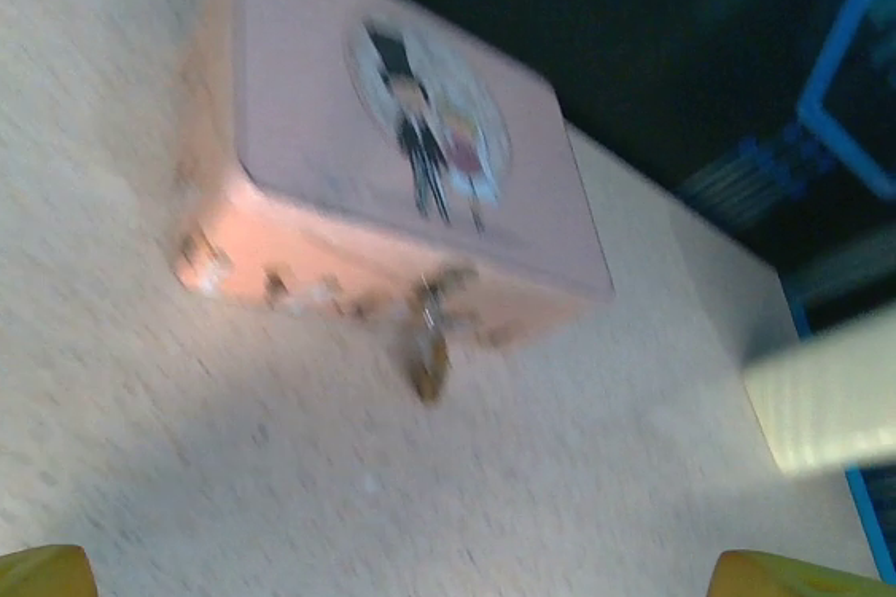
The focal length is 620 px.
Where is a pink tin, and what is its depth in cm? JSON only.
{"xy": [370, 152], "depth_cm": 29.4}
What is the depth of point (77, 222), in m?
0.29
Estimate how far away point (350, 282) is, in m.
0.32
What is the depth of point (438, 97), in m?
0.35
